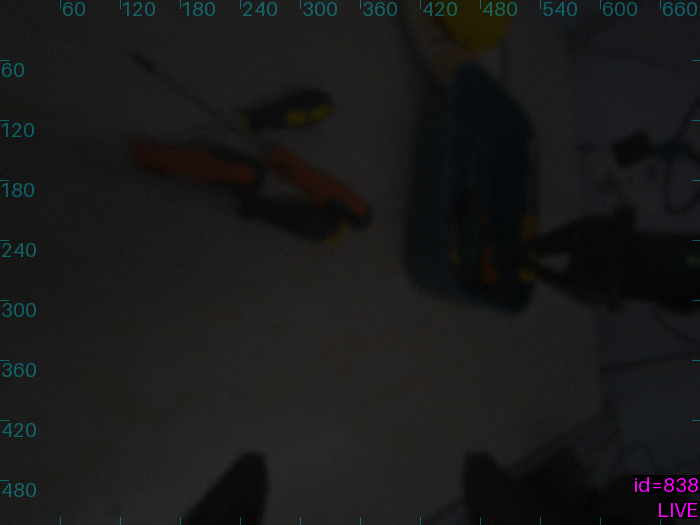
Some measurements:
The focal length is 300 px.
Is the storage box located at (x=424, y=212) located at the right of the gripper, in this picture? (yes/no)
yes
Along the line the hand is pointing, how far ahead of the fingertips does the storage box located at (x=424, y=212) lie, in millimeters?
241 millimetres
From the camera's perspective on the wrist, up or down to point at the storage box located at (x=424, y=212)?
up
